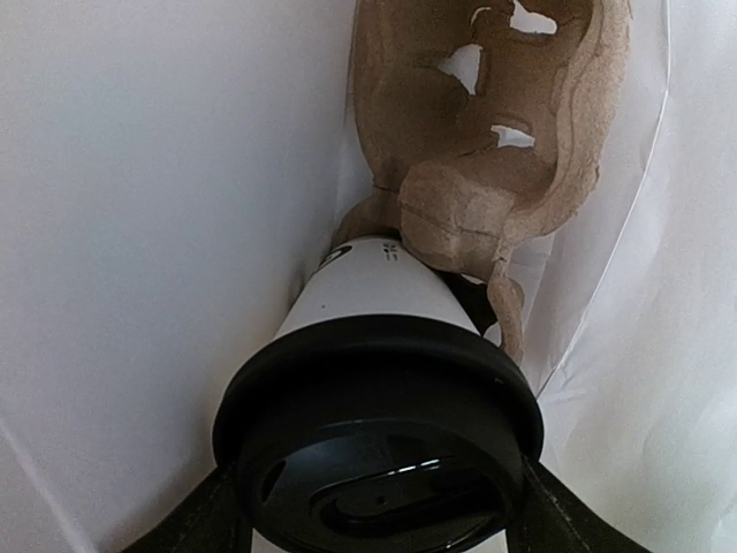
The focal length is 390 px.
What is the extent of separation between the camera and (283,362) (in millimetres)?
77

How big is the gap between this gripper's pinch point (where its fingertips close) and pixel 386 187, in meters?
0.13

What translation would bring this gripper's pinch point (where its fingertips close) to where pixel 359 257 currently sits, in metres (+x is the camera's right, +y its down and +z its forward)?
(-0.007, -0.060, 0.045)

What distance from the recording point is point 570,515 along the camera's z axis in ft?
0.20

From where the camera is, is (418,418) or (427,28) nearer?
(418,418)

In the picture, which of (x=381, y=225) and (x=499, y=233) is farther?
(x=381, y=225)

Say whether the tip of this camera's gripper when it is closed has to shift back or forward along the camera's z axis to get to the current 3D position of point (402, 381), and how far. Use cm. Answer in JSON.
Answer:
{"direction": "back", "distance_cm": 1.8}

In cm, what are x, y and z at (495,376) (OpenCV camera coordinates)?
(2.6, 2.2, 8.0)

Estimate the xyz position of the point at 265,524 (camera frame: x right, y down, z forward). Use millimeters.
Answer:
(-26, 61, 79)

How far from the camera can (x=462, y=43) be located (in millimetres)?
145

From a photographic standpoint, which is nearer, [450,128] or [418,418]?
[418,418]

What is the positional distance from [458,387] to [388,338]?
0.71 inches

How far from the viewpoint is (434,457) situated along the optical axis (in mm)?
73

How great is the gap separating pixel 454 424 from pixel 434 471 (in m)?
0.01

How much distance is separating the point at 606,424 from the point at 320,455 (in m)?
0.29

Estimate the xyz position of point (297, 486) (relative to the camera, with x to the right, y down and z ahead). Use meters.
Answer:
(-0.016, 0.046, 0.075)

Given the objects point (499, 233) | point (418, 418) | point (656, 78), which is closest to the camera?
point (418, 418)

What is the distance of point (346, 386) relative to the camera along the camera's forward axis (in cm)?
7.3

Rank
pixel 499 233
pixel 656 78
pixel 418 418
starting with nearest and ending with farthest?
1. pixel 418 418
2. pixel 499 233
3. pixel 656 78

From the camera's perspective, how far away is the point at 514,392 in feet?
0.27

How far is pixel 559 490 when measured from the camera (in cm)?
7.1

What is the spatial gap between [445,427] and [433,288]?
57 millimetres

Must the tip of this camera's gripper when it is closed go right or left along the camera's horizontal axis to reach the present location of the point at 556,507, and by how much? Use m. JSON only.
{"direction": "right", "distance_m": 0.037}

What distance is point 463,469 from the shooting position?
76 mm

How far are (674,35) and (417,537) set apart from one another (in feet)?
0.84

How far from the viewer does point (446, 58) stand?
0.15 metres
